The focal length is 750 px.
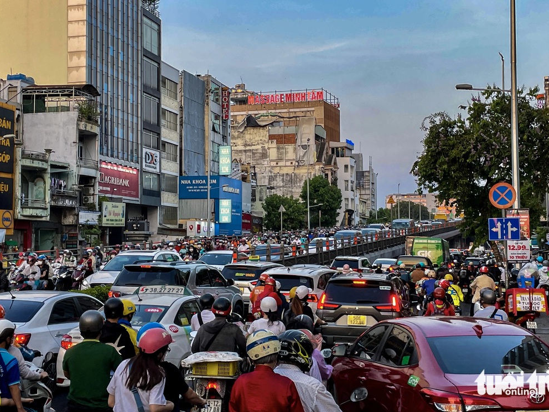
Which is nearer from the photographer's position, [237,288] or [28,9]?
[237,288]

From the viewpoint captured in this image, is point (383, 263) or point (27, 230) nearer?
point (383, 263)

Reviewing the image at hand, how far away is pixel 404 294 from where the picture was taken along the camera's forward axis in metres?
14.3

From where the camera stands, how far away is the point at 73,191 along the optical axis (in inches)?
2036

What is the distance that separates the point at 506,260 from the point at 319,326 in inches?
260

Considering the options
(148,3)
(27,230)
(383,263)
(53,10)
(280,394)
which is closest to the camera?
(280,394)

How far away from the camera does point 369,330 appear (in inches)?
317

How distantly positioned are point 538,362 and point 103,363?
3.55 meters

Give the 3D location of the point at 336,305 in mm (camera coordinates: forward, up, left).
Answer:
(13547, -1797, -1120)

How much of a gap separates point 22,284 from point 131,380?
50.3ft

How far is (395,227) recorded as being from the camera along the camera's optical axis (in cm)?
7956

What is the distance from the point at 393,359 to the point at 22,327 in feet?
19.4

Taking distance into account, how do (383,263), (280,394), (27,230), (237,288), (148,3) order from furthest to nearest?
1. (148,3)
2. (27,230)
3. (383,263)
4. (237,288)
5. (280,394)

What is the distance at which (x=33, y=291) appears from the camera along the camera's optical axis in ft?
38.9

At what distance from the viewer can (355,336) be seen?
13367 mm

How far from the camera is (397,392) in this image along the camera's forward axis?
655cm

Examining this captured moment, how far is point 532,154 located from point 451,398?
2078cm

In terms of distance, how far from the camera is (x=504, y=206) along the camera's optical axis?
1598 centimetres

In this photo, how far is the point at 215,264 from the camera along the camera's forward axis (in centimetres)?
2606

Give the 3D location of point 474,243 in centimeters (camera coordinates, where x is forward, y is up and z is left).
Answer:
(2786, -140, -740)

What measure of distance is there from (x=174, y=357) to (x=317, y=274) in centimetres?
734

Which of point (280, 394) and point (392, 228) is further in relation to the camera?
point (392, 228)

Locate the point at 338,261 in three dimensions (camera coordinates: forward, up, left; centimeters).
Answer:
(2816, -208, -241)
